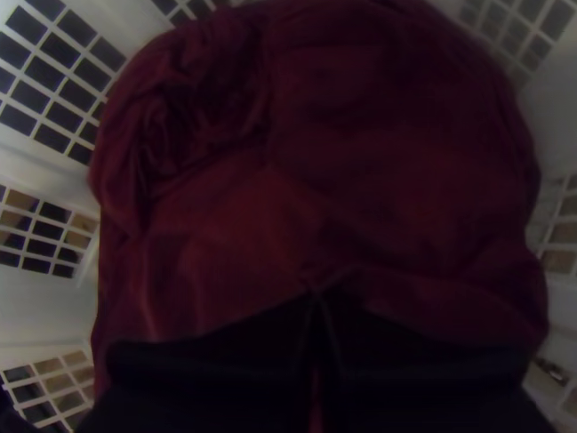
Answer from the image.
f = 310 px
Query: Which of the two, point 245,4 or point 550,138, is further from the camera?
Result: point 245,4
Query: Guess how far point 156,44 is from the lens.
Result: about 21.1 centimetres
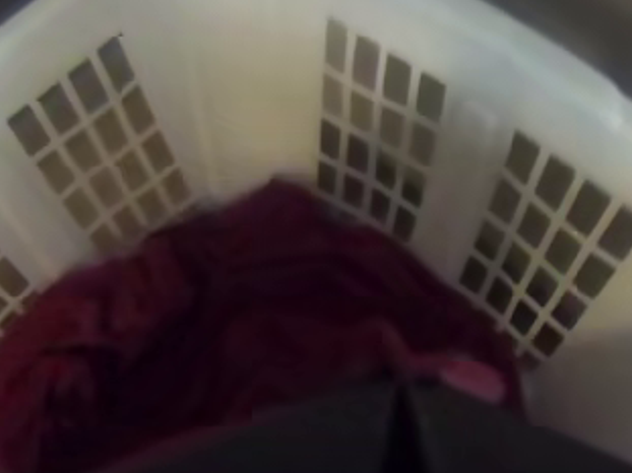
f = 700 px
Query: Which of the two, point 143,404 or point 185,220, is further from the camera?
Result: point 185,220
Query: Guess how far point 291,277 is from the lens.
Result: about 47.0 centimetres
